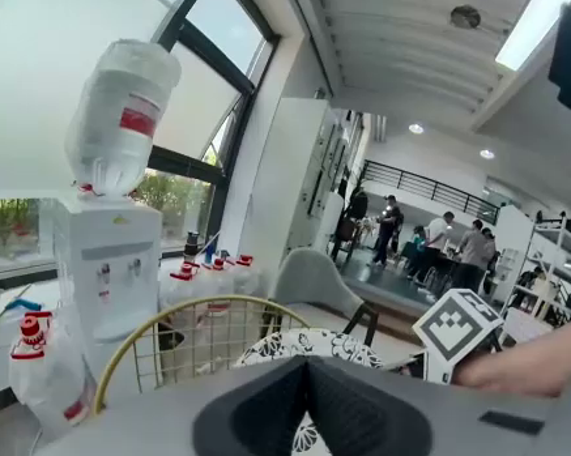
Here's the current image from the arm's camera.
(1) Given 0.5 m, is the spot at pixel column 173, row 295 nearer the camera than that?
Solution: No
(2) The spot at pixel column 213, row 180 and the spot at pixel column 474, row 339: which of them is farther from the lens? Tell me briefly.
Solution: The spot at pixel column 213, row 180.
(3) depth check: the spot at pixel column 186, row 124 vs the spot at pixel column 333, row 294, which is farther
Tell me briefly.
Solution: That would be the spot at pixel column 186, row 124.
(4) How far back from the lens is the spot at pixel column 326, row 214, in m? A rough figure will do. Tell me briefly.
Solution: Roughly 2.3 m.
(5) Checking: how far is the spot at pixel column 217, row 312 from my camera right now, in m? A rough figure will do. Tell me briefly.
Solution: The camera is 1.2 m from the spot at pixel column 217, row 312.
